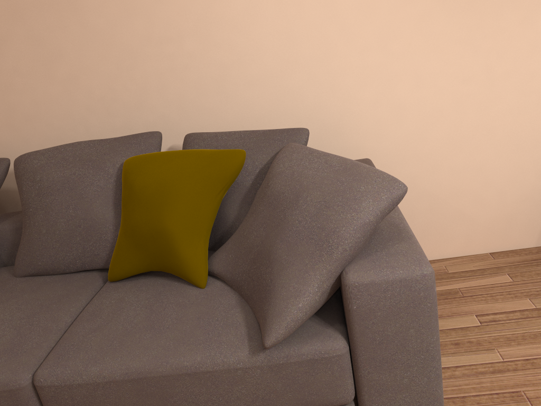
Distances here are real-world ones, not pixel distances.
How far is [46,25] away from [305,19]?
139 centimetres

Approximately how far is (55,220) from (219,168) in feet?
2.82

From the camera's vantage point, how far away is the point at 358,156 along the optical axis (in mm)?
2663

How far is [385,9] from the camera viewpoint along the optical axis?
2397 mm

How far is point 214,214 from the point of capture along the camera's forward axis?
1831mm

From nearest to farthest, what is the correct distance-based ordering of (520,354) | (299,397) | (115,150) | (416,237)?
(299,397), (520,354), (115,150), (416,237)

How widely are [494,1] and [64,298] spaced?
2466 millimetres

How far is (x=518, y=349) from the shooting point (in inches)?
78.9

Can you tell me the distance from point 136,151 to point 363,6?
1357mm

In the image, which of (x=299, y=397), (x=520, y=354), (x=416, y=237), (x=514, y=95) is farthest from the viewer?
(x=416, y=237)

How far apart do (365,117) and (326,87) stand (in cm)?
27

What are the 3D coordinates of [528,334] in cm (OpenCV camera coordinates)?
(115, 58, 208)

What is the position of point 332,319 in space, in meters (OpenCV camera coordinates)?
(0.20, 0.37, 1.50)

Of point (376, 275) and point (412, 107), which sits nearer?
point (376, 275)

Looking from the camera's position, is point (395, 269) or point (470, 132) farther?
point (470, 132)

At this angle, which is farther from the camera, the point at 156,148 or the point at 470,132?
the point at 470,132

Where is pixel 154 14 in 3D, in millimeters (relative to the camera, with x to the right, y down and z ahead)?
(-611, -995, 2468)

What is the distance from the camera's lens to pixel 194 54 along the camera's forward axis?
2.53m

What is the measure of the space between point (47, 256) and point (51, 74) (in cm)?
108

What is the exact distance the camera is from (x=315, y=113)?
259 centimetres

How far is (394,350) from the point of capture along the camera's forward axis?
138 cm

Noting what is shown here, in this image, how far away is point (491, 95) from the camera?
2.51m

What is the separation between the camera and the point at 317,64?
98.7 inches
